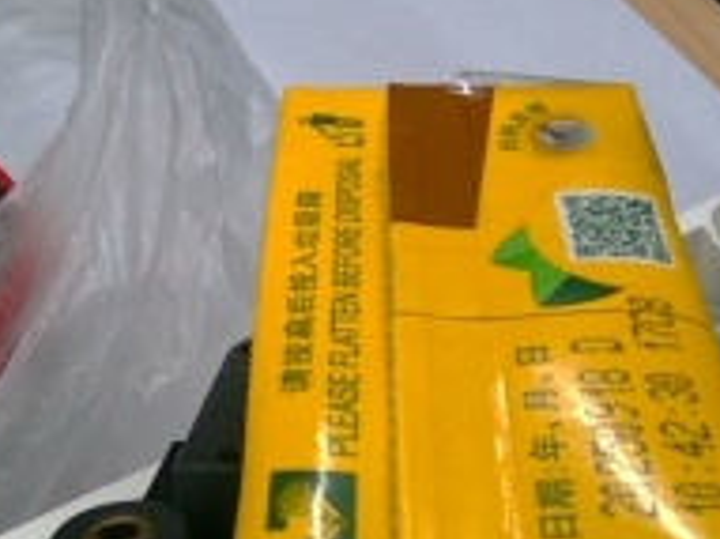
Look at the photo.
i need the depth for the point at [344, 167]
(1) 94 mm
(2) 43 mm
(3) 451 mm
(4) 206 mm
(1)
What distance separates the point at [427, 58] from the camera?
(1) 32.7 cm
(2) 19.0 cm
(1)
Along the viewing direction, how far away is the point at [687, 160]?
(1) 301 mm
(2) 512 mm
(1)
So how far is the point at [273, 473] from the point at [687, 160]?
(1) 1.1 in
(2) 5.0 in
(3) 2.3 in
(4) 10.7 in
(4)
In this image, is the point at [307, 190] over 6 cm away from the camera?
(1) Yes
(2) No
(1)
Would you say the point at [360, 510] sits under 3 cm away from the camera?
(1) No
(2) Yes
(1)
